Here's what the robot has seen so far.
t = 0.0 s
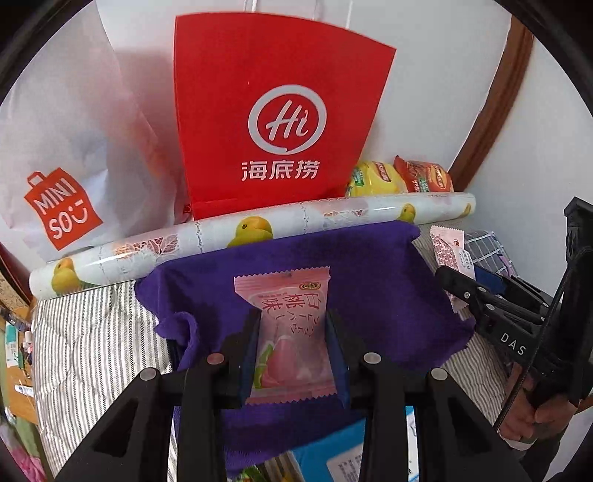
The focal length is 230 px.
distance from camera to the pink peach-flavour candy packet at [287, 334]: 0.122 m
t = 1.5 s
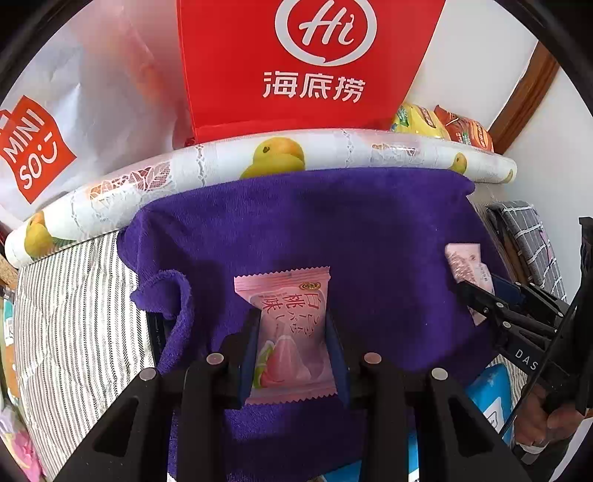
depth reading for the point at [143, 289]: 0.117 m
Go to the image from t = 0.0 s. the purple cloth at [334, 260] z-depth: 0.294 m
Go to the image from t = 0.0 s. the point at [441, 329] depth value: 0.235 m
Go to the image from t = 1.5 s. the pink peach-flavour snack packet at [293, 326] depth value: 0.116 m
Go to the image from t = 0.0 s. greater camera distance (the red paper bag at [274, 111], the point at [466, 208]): The point at [466, 208]
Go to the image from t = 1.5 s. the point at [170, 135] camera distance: 0.181 m
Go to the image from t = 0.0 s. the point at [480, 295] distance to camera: 0.117 m
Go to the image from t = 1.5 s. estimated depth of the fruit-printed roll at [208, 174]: 0.152 m
